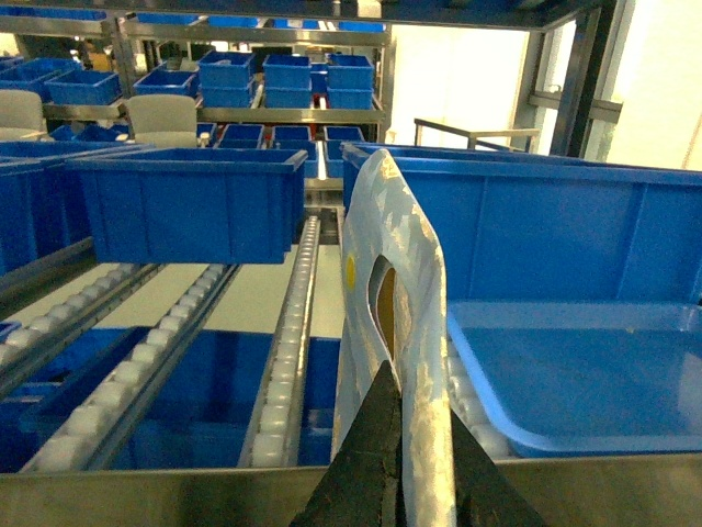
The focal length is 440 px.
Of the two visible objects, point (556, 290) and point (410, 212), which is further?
point (556, 290)

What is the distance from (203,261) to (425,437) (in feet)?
2.352

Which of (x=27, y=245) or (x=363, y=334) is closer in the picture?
(x=363, y=334)

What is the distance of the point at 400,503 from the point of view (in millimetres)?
74

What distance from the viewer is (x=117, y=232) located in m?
0.706

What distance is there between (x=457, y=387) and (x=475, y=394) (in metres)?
0.020

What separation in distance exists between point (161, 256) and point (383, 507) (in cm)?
74.6

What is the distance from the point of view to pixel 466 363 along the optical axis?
381mm

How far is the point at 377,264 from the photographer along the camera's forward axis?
11.4 cm

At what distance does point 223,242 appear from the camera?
0.723m

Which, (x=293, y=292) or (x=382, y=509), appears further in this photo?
(x=293, y=292)

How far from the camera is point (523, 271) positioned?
0.514 meters

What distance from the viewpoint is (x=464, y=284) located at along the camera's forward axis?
0.512m

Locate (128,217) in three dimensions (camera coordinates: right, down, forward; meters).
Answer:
(-0.368, -0.091, 0.699)

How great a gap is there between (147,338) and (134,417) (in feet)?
0.391

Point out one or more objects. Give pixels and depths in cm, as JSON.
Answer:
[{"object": "shallow blue tray", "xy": [581, 374], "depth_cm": 42.1}, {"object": "conveyor", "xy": [291, 331], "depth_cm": 51.7}, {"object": "flower gift bag", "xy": [408, 276], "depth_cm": 9.0}]

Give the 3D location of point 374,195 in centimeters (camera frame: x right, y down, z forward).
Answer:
(0.4, -2.2, 12.0)

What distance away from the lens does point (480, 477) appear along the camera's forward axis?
6.6cm
